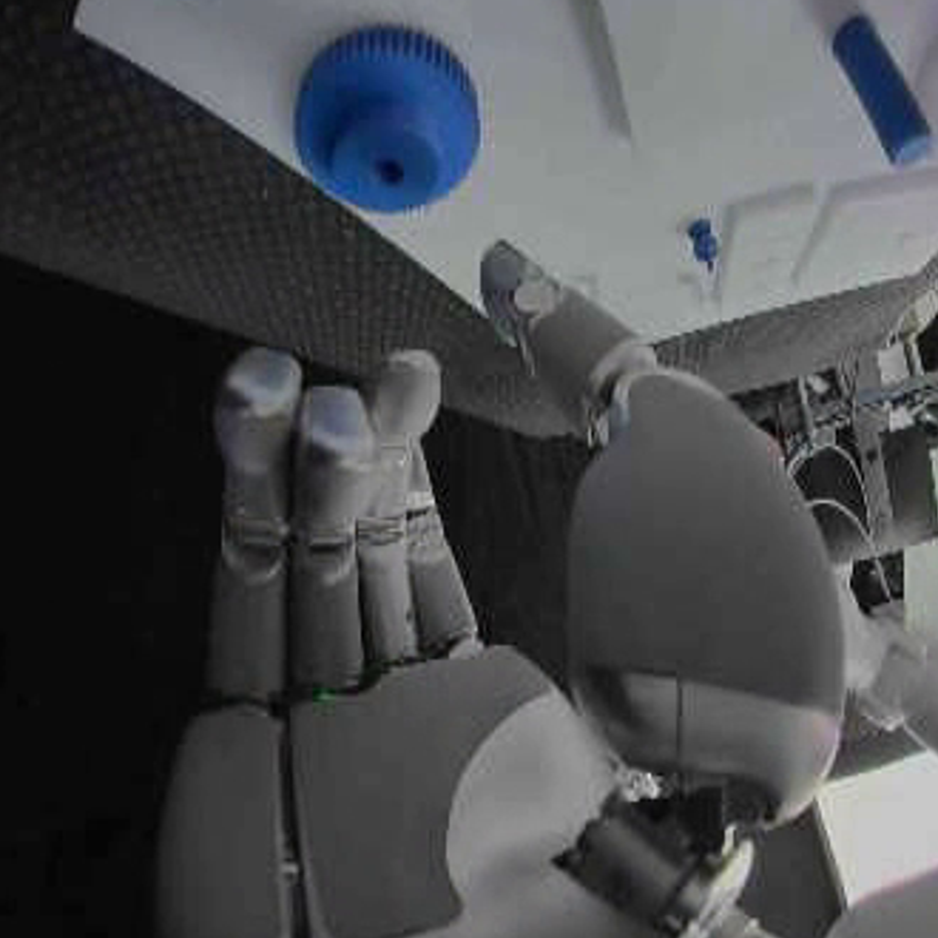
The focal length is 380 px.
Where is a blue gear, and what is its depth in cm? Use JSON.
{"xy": [387, 117], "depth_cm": 8.9}
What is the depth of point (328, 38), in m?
0.08
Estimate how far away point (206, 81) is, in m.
0.08
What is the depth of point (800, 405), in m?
0.94
